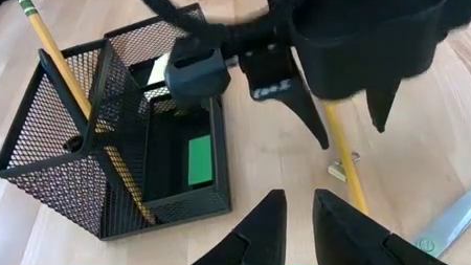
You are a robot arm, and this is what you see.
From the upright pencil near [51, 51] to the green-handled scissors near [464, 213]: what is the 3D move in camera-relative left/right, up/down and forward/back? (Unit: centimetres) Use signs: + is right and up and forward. 26.3, -10.4, -2.4
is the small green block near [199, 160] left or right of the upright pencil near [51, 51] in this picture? right
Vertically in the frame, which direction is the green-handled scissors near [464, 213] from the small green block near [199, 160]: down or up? down
